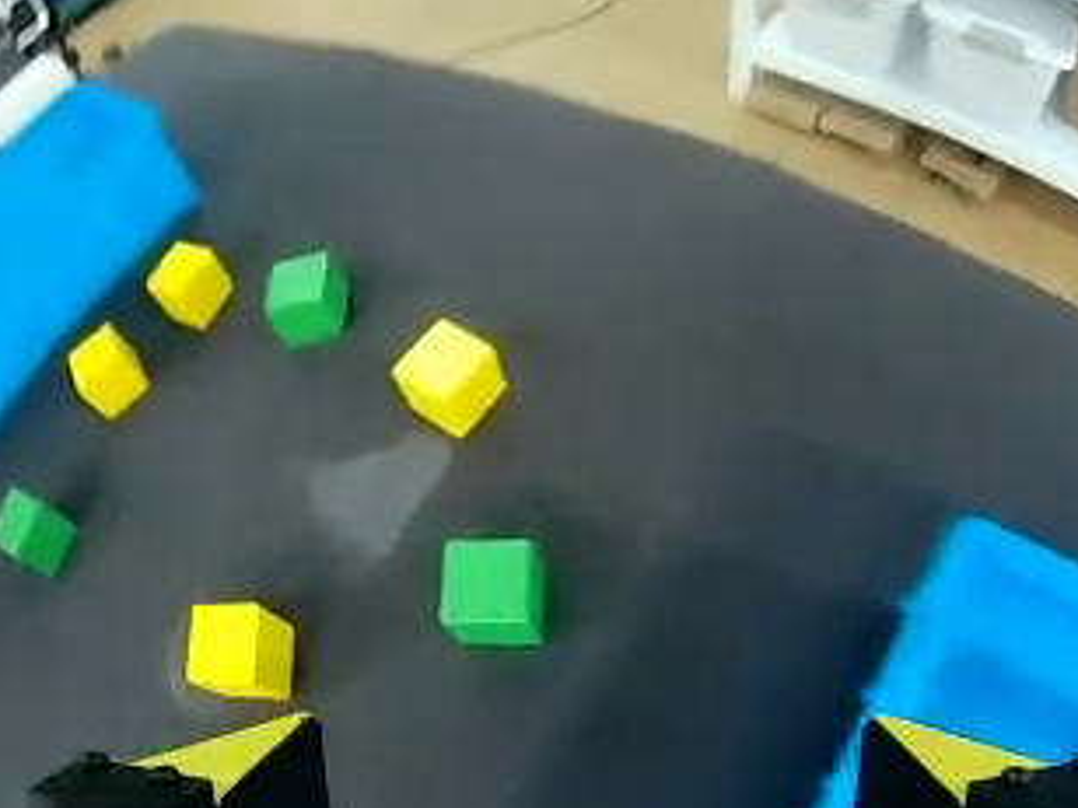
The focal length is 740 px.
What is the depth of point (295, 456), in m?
0.298
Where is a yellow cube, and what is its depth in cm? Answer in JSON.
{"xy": [236, 648], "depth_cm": 22.9}
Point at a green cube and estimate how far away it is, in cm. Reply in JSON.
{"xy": [491, 589], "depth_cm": 23.5}
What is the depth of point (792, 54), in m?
1.306
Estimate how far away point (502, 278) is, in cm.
33.3
